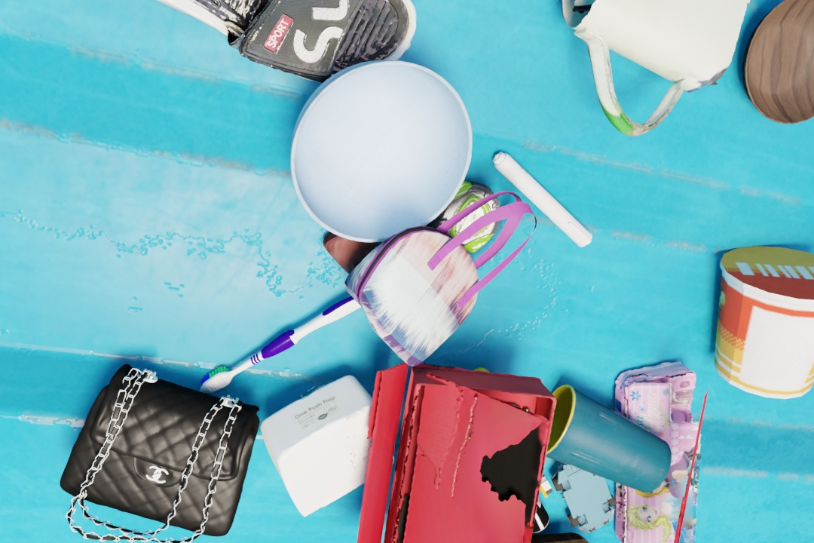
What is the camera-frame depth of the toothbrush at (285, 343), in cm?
64.6
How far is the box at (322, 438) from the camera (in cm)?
67.1
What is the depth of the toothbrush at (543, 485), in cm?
73.7
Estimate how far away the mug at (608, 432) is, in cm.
71.6
